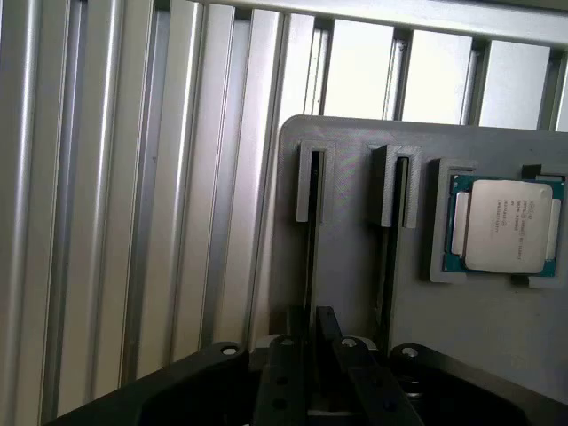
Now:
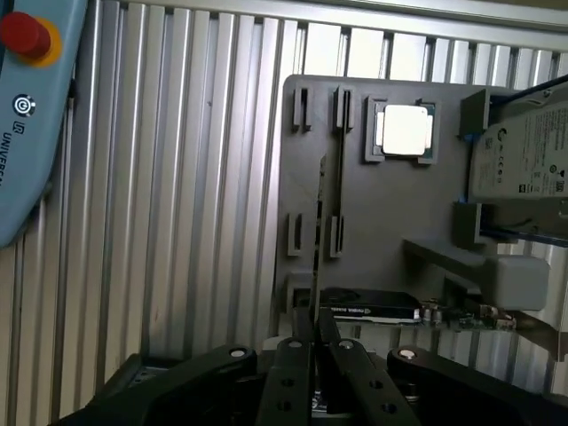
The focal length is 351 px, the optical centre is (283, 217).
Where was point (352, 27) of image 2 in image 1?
[415, 29]
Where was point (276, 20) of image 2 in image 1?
[275, 14]
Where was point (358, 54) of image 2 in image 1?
[424, 76]
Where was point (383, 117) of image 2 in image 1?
[468, 203]
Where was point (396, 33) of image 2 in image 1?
[495, 40]
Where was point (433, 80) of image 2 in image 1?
[557, 128]
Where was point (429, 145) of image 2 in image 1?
[551, 256]
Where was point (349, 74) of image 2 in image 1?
[405, 116]
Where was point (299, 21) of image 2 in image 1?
[317, 16]
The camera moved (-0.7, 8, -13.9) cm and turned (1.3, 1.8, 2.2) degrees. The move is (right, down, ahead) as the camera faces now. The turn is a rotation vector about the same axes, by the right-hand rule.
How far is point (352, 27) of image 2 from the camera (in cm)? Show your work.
In image 1: (415, 29)
Lens distortion: small
With the camera's turn undone = (415, 29) rotated by (-1.3, -1.8, -2.2) degrees = (394, 36)
Parallax in x = 394 − 352 = 42 px
Pixels from centre = 394 − 283 = 111 px
Depth = (focal length × move right − pixels from centre × move ahead) / parallax = (351 × (-0.7) − 111 × (-13.9)) / 42 = (-245.7 − (-1542.9)) / 42 = 1297.2 / 42 = 30.9 cm
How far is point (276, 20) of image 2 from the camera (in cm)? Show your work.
In image 1: (275, 14)
Lens distortion: small
With the camera's turn undone = (275, 14) rotated by (-1.3, -1.8, -2.2) degrees = (257, 25)
Parallax in x = 257 − 276 = -19 px
Pixels from centre = 257 − 283 = -26 px
Depth = (focal length × move right − pixels from centre × move ahead) / parallax = (351 × (-0.7) − (-26) × (-13.9)) / (-19) = (-245.7 − 361.4) / (-19) = -607.1 / (-19) = 32.0 cm
